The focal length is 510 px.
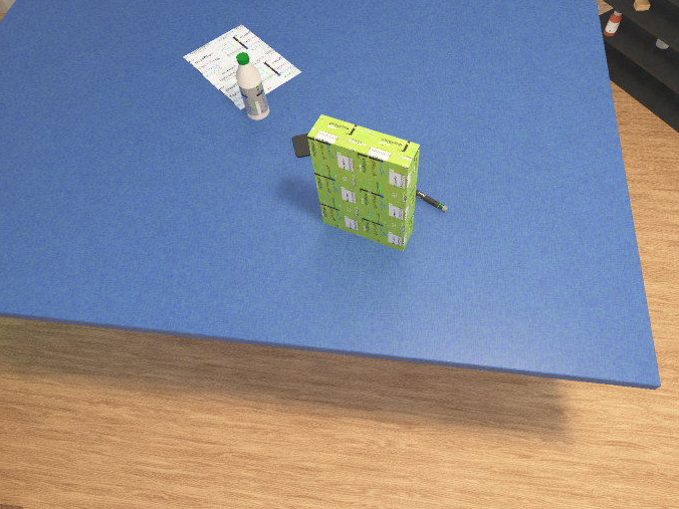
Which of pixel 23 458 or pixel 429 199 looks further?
pixel 23 458

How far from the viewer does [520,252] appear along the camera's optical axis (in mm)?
1098

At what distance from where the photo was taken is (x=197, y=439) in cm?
157.0

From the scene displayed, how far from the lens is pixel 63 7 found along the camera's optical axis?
5.460ft

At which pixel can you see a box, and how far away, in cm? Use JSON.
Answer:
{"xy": [365, 180], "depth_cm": 95.9}

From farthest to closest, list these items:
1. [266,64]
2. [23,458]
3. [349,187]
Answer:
[23,458]
[266,64]
[349,187]

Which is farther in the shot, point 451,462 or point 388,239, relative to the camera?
point 451,462

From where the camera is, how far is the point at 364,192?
0.99 metres

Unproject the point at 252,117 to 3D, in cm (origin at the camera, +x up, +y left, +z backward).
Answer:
(36.2, 22.9, -135.1)

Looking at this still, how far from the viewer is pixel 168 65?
1.49m

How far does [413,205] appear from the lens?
1.04 meters

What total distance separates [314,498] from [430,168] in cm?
97.9

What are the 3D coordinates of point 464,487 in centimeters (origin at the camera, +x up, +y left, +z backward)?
(-66.2, -35.7, -144.3)

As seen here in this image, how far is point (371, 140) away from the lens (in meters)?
0.91

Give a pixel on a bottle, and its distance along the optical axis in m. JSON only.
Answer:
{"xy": [251, 87], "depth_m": 1.260}

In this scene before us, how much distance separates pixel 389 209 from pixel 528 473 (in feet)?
3.12

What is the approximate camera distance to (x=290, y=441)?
1.54m

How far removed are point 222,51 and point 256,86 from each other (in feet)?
1.07

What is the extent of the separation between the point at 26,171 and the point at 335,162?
2.862ft
